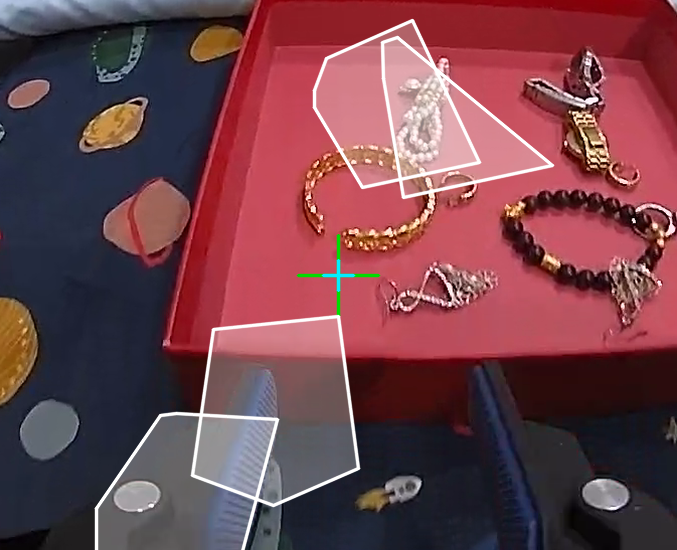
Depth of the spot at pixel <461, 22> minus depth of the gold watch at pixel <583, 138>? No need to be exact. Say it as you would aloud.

Two inches.

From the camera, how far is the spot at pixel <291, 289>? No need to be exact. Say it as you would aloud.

Ten inches.

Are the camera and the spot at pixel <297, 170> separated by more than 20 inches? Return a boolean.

False

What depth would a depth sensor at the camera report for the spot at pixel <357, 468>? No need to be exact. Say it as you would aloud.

Eight inches.

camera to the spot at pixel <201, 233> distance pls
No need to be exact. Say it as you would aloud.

Eight inches.

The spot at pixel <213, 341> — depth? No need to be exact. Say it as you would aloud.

Nine inches.

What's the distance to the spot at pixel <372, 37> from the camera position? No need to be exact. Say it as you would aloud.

Thirteen inches.

